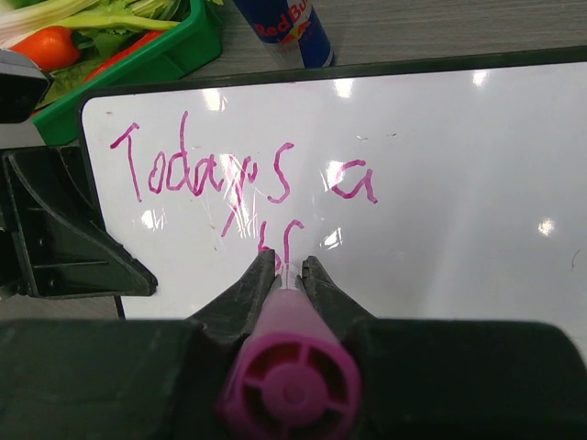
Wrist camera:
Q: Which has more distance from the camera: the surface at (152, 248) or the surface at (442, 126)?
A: surface at (152, 248)
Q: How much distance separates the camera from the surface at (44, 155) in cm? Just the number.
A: 23.7
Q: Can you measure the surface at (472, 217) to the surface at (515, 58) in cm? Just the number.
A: 6.6
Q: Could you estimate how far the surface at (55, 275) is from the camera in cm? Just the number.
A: 24.3
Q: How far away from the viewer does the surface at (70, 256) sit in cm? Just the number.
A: 24.0
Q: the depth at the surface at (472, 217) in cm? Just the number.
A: 16.0
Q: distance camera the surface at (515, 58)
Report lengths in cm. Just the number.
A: 13.8
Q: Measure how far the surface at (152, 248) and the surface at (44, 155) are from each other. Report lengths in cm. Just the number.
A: 9.8
